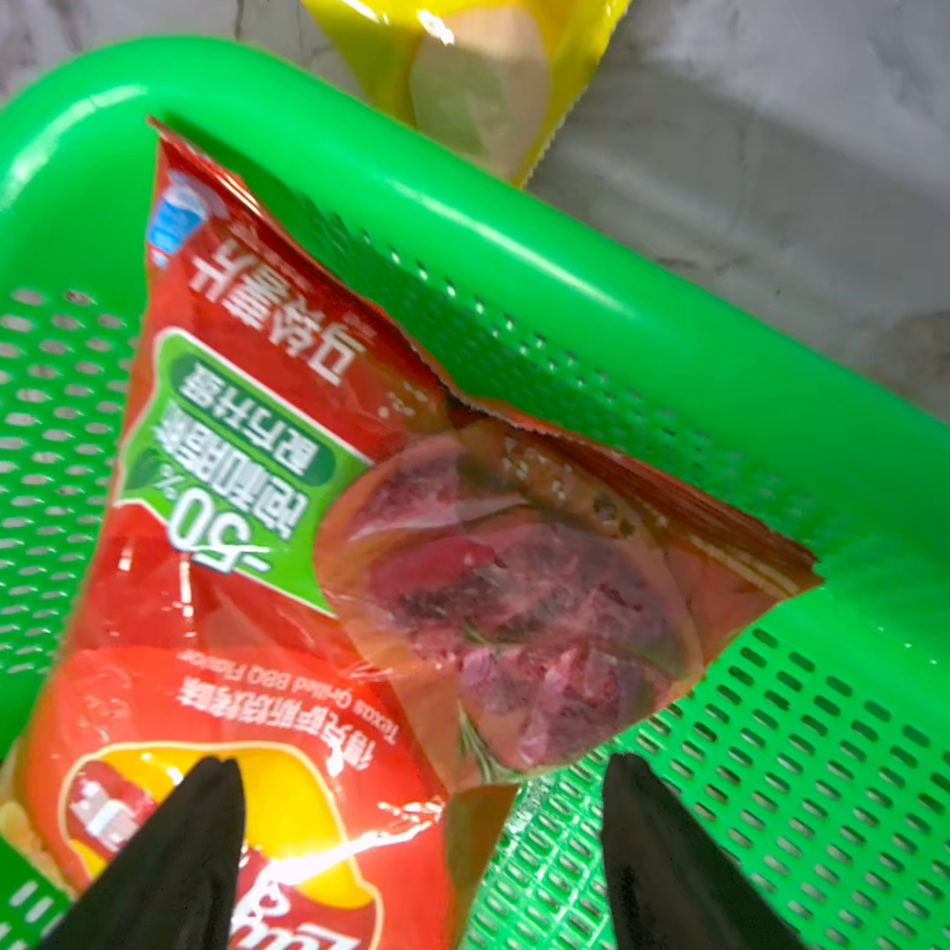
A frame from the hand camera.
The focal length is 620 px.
Input: Can you see if the green basket at (601, 268) is left of the fingertips?
1) Yes 2) No
Output: 2
Input: Tell me which way, left or right, the TCP should go for the orange-red potato chips bag at (278, 554).
1) right 2) left
Output: 2
Input: From the camera's perspective on the wrist, up or down to point at the green basket at (601, 268)?
1) down 2) up
Output: 2
Input: In the approach direction, what's the distance between the fingertips and the green basket at (601, 268)?
1) 21.7 centimetres 2) 4.6 centimetres 3) 2.1 centimetres 4) 10.0 centimetres
Output: 2
Input: Camera-to-orange-red potato chips bag at (278, 554) range?
1) 13.0 centimetres 2) 57.6 centimetres 3) 27.3 centimetres 4) 6.2 centimetres
Output: 1
